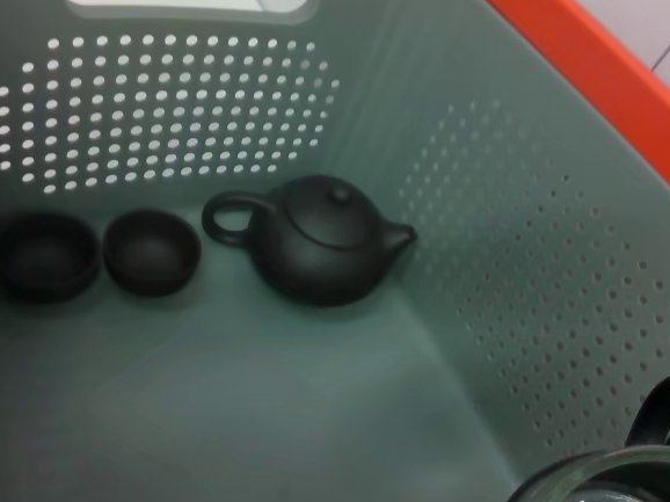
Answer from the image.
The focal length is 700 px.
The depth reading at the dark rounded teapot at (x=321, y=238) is 35.9 centimeters.
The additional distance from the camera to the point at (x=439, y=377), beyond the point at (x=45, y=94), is 8.2 centimeters.
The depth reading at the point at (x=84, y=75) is 31.0 centimeters.
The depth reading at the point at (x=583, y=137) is 29.3 centimeters.
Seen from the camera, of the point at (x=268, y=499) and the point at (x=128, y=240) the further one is the point at (x=128, y=240).
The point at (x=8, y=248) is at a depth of 33.3 centimeters.
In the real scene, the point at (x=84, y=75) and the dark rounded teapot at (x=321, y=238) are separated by 13.5 centimeters, point to point.
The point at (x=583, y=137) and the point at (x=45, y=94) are 23.1 centimeters apart.
